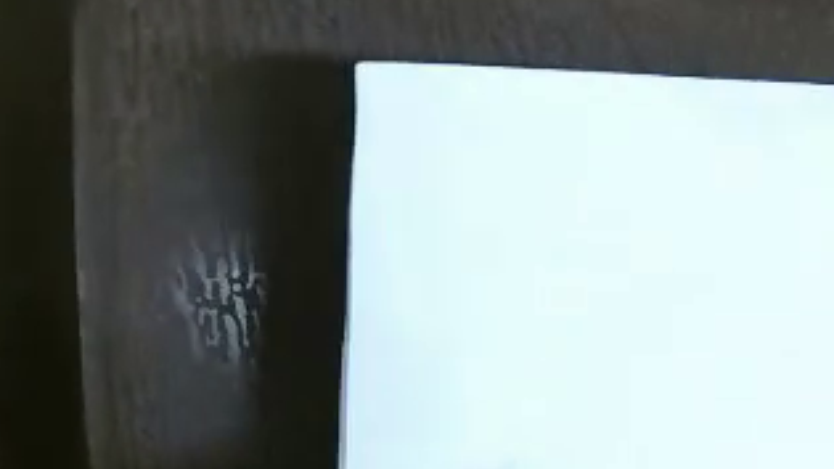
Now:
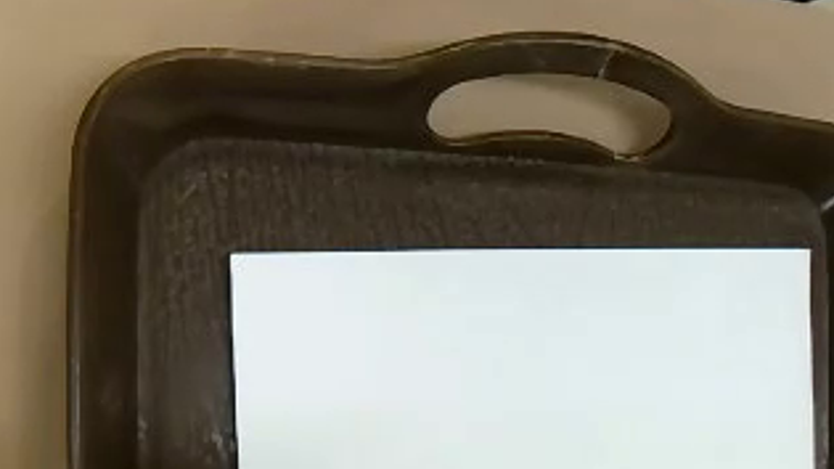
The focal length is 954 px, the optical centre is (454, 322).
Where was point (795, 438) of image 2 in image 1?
out of view
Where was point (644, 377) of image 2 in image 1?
[776, 254]
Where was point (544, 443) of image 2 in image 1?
[650, 345]
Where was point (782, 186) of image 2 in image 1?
out of view
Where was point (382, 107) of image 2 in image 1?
out of view
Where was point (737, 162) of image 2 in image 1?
out of view
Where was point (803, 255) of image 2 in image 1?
out of view
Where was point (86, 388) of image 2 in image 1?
out of view
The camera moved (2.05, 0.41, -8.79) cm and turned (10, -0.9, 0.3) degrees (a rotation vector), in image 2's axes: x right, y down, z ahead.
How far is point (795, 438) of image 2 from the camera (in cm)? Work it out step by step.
Same point in image 1: out of view, so can't triangulate
Depth: about 34.1 cm
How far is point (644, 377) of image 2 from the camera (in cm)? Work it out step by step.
Same point in image 1: (776, 254)
Lens distortion: too large to triangulate
Depth: about 31.6 cm
